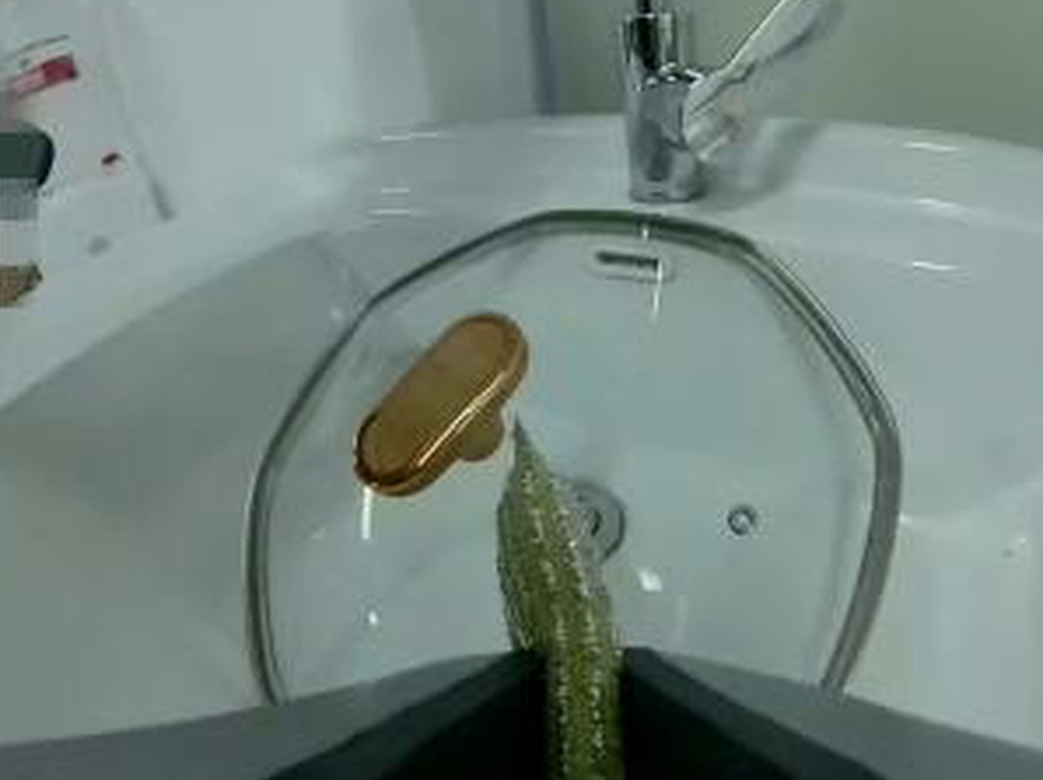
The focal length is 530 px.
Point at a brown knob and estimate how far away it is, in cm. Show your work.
Position in the image: (432, 421)
Edges: (373, 487), (524, 336)
Size in the image = sqrt((524 - 373)^2 + (487 - 336)^2) = 214 px
Actual size: about 7.2 cm
Depth = focal length * actual size / size in the image = 530 * 7.2 / 214 = 17.8 cm
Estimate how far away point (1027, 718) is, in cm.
16.4
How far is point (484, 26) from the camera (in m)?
0.459
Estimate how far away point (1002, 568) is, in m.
0.219
